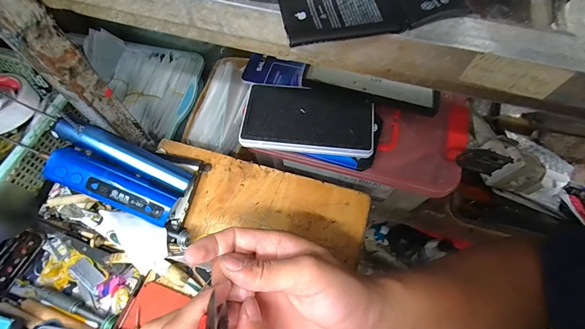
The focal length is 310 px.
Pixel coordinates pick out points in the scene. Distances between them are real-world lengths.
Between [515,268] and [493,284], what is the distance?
36 millimetres

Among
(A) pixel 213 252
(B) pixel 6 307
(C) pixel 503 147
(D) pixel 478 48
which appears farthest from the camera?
(C) pixel 503 147

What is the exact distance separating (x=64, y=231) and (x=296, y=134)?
0.301 m

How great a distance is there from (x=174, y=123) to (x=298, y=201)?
290 millimetres

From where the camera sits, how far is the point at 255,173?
386mm

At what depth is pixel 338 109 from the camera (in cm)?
43.7

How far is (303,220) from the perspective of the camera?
36.0 cm

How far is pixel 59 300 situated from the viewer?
1.039 feet

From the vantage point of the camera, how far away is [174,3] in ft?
0.659

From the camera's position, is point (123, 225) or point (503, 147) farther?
point (503, 147)

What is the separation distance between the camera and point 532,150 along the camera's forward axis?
50.7 centimetres

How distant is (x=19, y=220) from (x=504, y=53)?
0.453m

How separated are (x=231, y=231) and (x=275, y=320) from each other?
0.081m

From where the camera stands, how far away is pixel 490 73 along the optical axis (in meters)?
0.177

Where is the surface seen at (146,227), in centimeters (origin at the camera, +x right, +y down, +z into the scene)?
(-15.8, 6.8, 33.1)

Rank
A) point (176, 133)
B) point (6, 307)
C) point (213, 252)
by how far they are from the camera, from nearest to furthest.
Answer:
point (213, 252) → point (6, 307) → point (176, 133)

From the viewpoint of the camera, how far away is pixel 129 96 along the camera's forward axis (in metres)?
0.555

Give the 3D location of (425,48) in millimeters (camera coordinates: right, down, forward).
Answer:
(75, -66, 175)

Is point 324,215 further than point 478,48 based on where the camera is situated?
Yes

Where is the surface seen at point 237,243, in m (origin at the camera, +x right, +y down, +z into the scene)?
(-0.045, 0.064, 0.251)

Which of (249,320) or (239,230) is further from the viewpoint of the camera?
(239,230)

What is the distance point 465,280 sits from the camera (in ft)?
0.908

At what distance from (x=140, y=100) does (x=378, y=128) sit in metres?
0.414
